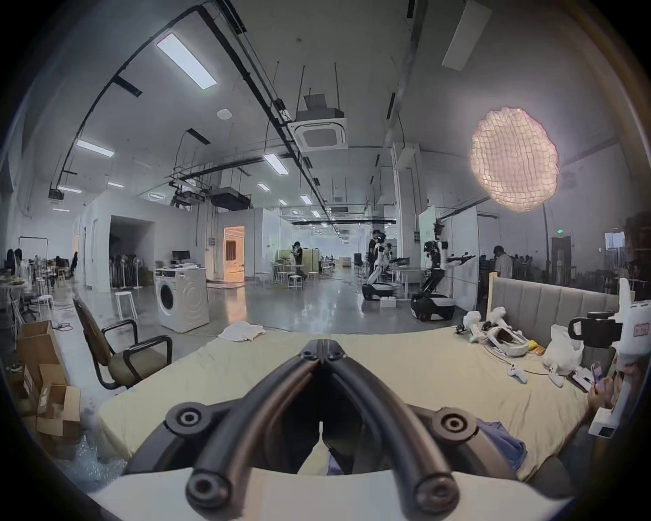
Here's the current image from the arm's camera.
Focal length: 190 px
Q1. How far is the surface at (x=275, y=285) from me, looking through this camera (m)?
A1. Somewhere near 6.52 m.

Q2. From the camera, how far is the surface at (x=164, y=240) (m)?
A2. Estimated at 5.41 m.

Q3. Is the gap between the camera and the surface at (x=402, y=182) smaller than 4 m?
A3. No

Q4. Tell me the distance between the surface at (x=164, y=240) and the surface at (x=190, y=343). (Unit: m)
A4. Around 5.97 m.

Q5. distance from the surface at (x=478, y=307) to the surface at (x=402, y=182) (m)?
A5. 5.06 m

